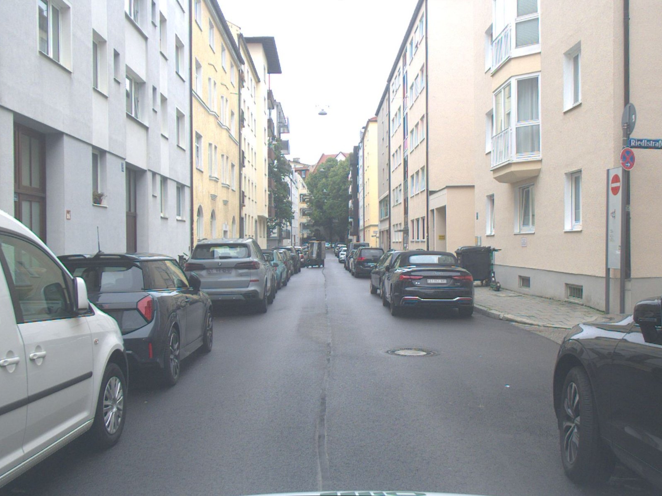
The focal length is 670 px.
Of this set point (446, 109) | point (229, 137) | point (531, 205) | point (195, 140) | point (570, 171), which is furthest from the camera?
point (229, 137)

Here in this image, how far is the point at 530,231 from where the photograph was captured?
1960cm

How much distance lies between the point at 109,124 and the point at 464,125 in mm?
22582

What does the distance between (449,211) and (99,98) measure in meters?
18.2

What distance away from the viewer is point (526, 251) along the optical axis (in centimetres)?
1948

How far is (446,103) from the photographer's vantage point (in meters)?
35.9

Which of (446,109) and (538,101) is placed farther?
(446,109)

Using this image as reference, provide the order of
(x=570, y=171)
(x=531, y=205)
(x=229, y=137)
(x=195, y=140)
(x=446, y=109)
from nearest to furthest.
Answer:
(x=570, y=171) → (x=531, y=205) → (x=195, y=140) → (x=446, y=109) → (x=229, y=137)

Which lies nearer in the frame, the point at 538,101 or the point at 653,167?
the point at 653,167

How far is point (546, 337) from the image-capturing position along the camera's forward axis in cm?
1093

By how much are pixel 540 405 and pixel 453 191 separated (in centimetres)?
2516

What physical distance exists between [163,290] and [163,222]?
677 inches

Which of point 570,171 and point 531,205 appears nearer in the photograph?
point 570,171

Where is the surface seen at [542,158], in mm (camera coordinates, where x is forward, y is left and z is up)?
(17905, -5681, 2291)

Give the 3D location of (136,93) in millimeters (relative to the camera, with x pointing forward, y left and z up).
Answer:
(21875, 6356, 4830)

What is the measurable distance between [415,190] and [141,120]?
75.0 ft

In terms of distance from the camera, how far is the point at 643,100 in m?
13.6

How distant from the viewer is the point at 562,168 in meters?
16.5

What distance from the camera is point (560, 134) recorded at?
16.7m

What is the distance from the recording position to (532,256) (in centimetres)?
1888

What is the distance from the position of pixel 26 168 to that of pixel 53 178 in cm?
95

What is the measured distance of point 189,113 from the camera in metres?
28.6

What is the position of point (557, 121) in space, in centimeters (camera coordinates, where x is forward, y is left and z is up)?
(1679, -572, 304)
